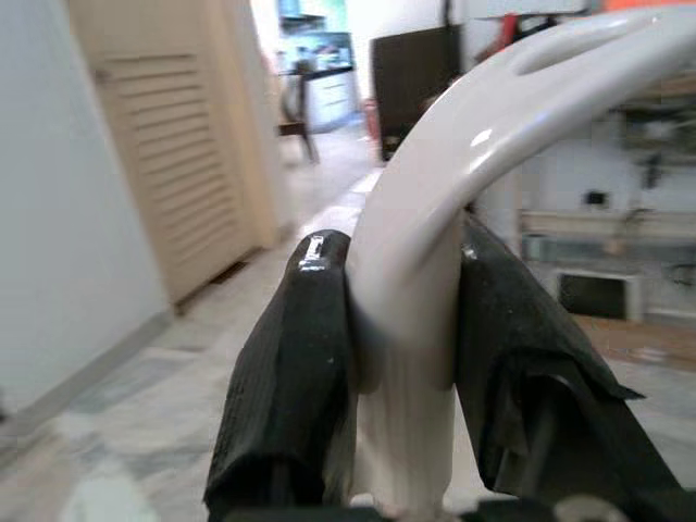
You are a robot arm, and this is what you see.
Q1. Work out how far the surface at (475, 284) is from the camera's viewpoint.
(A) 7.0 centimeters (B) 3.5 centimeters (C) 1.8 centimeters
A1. A

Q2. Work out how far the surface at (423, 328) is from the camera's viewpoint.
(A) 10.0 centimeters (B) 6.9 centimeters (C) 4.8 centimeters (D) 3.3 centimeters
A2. B

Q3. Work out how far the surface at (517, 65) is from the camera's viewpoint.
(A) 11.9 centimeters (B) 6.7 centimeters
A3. B

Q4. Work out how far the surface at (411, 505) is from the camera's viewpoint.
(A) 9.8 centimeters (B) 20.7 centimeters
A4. A

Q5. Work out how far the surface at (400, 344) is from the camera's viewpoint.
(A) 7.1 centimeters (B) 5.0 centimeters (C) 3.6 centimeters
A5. A

